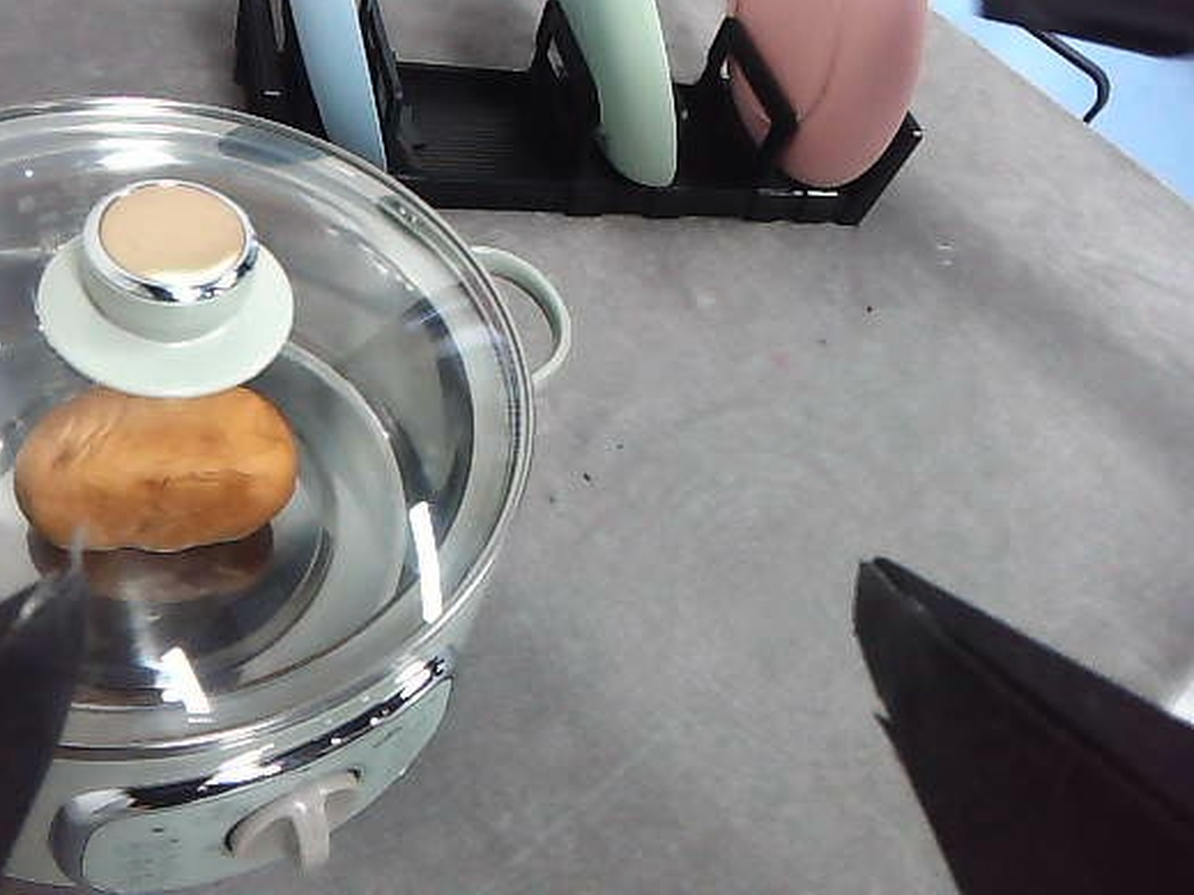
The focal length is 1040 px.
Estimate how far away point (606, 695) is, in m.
0.444
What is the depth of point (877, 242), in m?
0.702
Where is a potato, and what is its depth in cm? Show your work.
Position in the image: (159, 475)
Edge pixels: (17, 467), (295, 472)
Span in pixels = √((295 − 17)² + (472 − 467)²) = 278 px
True span ≈ 9.2 cm
Depth = focal length × true span / span in pixels = 1040 × 9.2 / 278 = 34.4 cm
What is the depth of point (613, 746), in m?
0.431
